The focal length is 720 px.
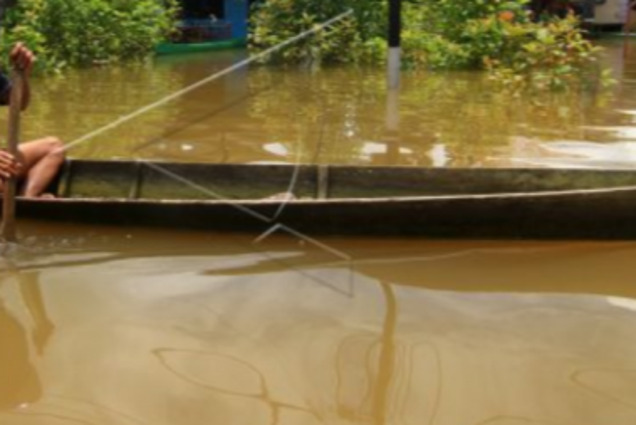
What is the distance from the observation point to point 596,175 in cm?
461

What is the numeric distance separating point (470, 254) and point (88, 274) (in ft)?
6.80

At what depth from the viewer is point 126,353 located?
292cm

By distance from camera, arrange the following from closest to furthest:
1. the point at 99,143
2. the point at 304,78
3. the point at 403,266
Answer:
the point at 403,266 < the point at 99,143 < the point at 304,78

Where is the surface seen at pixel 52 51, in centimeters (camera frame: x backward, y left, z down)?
(-1314, 512, -311)

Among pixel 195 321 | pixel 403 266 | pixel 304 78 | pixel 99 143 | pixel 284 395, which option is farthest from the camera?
pixel 304 78

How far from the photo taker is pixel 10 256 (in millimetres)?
3889

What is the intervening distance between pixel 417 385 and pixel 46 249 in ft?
7.56

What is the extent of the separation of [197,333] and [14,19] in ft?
36.4

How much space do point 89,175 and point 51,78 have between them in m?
8.53

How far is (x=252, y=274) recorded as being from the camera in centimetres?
382

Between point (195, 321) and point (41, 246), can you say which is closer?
point (195, 321)

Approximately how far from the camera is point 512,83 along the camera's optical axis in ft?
35.9

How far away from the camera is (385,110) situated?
9391 mm

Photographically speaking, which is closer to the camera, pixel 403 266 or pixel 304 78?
pixel 403 266

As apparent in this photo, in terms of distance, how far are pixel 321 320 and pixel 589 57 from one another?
43.7ft

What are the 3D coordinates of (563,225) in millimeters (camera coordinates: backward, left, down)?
(-4154, -1290, 59)

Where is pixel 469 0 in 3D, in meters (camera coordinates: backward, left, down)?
(-12.35, -2.49, -3.56)

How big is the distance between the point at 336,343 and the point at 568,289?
1.29 m

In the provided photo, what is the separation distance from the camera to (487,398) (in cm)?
276

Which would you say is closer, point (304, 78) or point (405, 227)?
point (405, 227)

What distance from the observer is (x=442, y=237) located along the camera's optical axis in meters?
4.24

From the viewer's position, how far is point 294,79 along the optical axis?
13.0 metres
